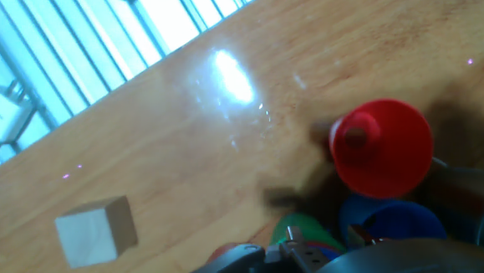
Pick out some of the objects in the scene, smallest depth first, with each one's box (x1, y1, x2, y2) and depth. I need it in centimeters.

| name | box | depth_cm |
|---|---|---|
| white wooden block | [55, 196, 137, 268] | 34.3 |
| blue plastic cup | [339, 193, 446, 241] | 36.6 |
| red plastic cup | [329, 99, 433, 198] | 37.1 |

